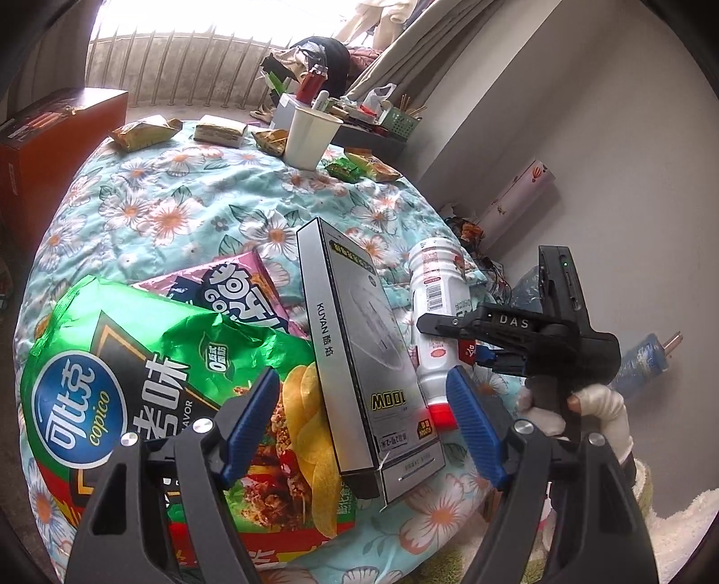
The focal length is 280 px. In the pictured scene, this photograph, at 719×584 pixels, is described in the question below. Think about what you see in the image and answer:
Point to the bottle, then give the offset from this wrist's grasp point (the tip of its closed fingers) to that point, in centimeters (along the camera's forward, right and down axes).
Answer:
(438, 287), offset (12.2, 7.4, -4.9)

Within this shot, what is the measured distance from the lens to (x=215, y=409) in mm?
116

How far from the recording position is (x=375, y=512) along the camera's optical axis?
155mm

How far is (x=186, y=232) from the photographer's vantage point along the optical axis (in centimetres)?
20.3

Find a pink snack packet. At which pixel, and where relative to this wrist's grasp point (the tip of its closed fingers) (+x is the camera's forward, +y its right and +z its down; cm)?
(234, 291), offset (5.3, -8.9, -4.3)

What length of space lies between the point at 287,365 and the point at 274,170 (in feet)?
0.853

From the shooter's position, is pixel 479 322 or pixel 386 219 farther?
pixel 386 219

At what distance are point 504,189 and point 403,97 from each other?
78.9cm

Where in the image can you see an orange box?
[59,130]

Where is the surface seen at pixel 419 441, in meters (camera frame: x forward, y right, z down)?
(0.172, 0.041, 0.096)

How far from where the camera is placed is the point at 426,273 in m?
0.267

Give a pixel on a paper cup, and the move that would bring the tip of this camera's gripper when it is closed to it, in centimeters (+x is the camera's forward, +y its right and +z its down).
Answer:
(310, 134), offset (19.2, -6.6, -26.3)

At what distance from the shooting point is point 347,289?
0.632ft

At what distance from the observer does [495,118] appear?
1.121 m

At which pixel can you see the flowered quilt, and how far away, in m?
(157, 210), 0.201 m

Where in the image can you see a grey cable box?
(355,342)

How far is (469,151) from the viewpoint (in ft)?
4.232

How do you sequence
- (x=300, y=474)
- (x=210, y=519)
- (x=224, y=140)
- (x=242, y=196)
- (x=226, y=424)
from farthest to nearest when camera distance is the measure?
(x=224, y=140), (x=242, y=196), (x=300, y=474), (x=226, y=424), (x=210, y=519)

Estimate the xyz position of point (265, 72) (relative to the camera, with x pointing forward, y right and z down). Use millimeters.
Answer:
(1112, -543, -1324)

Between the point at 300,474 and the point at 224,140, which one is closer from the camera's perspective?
the point at 300,474

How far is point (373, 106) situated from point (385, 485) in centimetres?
142.7

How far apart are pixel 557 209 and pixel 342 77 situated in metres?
1.475

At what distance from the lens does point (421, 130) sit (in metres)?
1.242
